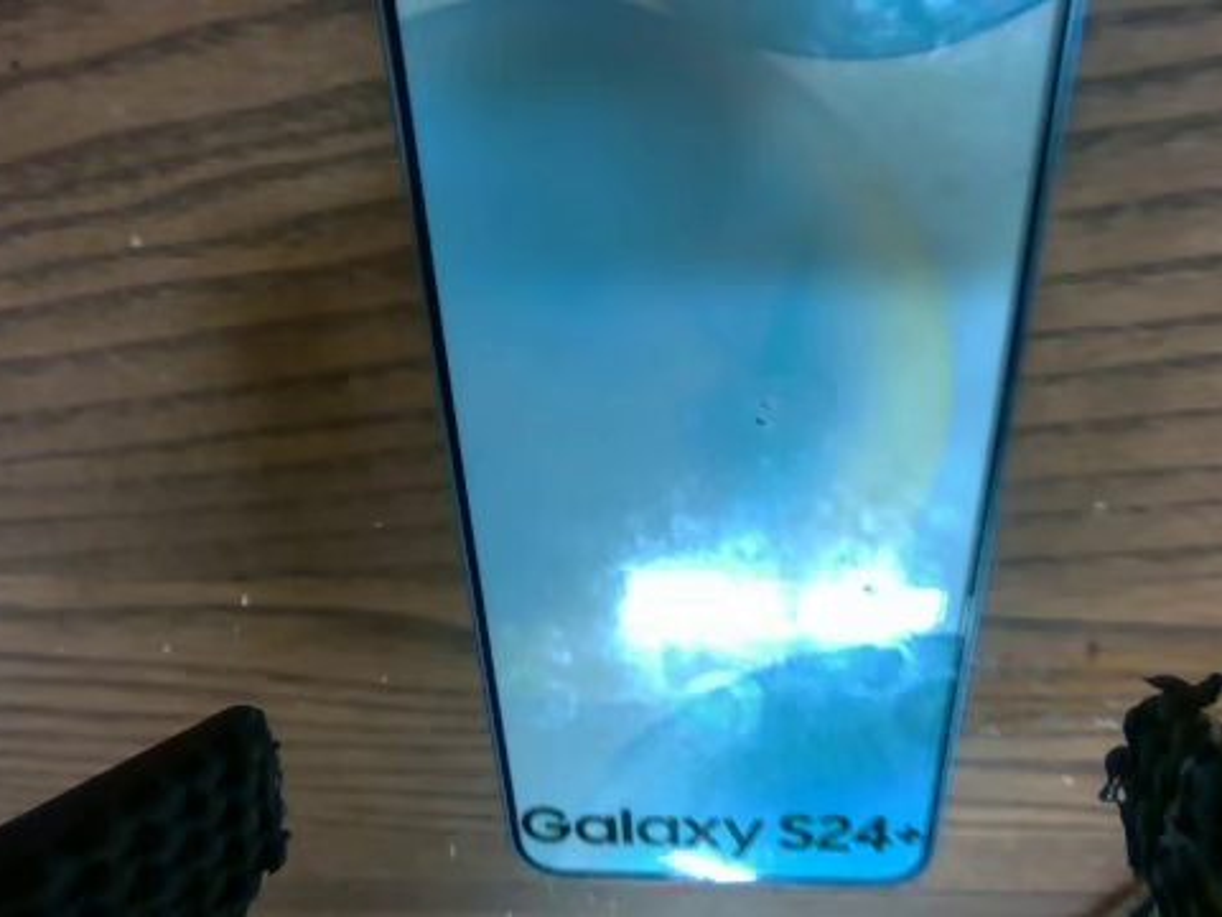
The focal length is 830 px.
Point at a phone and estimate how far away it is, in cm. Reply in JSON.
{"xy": [729, 179], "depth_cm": 9.6}
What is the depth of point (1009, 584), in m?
0.130
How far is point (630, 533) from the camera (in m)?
0.119
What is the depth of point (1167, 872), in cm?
8.8
